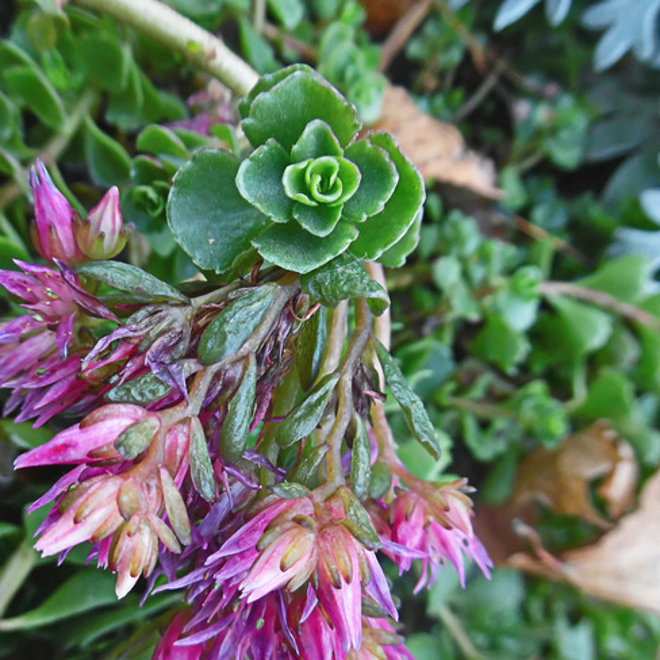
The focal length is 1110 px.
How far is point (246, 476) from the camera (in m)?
0.127
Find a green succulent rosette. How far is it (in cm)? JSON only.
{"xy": [298, 184], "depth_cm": 12.5}
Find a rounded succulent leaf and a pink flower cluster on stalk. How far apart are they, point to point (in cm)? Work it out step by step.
Rounded succulent leaf: pixel (299, 111), depth ≈ 12.8 cm
Pink flower cluster on stalk: pixel (213, 490), depth ≈ 12.2 cm
Offset across the image ≈ 4.4 cm
Depth offset = 12.8 − 12.2 = 0.6 cm
Distance = √(offset across the image² + depth offset²) = √(4.4² + 0.6²) = 4.4 cm
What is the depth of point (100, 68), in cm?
17.2
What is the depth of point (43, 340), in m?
0.141
